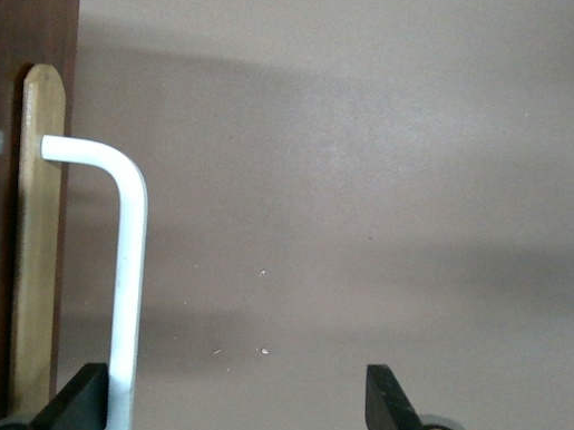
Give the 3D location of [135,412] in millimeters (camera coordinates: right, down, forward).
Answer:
(-104, 135, 285)

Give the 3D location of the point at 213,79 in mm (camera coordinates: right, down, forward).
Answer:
(-47, -87, 278)

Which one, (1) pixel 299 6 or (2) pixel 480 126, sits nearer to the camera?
(1) pixel 299 6

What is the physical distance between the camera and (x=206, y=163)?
0.281 m

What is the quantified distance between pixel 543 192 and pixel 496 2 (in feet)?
0.441

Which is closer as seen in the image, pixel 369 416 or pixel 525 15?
pixel 369 416

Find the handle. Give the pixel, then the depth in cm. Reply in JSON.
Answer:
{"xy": [129, 290], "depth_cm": 12.9}

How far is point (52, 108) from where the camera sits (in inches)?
5.27

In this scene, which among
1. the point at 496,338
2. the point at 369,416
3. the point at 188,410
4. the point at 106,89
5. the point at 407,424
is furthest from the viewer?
the point at 496,338

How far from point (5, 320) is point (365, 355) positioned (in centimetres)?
23.8

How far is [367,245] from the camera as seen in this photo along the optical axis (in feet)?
0.984

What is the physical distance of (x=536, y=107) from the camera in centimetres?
31.0

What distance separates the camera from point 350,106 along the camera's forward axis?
0.291 meters

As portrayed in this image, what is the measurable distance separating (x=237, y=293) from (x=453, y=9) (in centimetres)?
23.9

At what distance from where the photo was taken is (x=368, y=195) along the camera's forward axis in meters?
0.297

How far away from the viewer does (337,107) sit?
290 mm

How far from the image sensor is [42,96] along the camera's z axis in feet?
0.427
